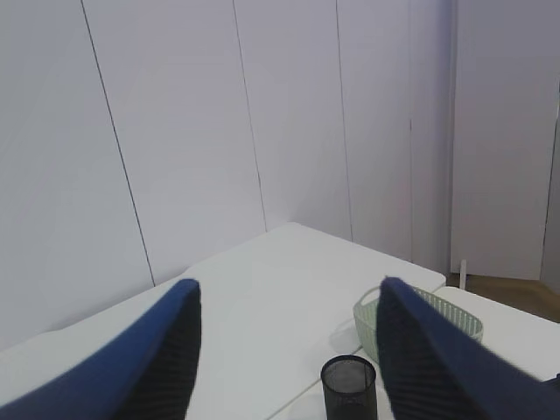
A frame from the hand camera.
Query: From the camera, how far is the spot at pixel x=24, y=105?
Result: Close to 928 millimeters.
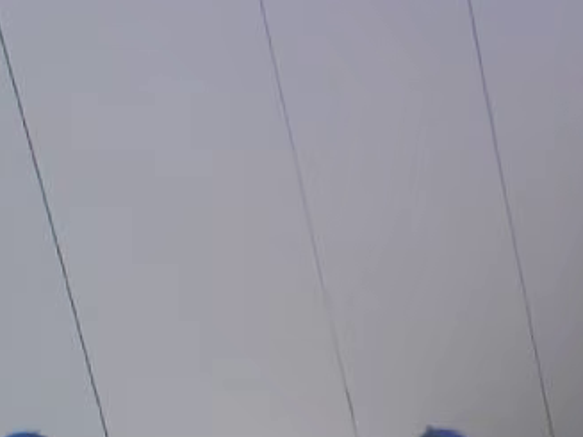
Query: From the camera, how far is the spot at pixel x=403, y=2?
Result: Close to 1416 millimeters.
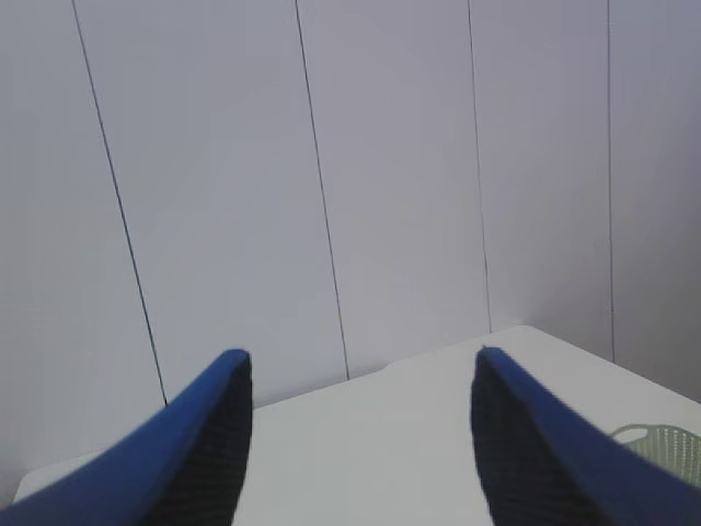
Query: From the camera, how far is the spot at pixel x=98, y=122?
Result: Close to 968 millimeters.
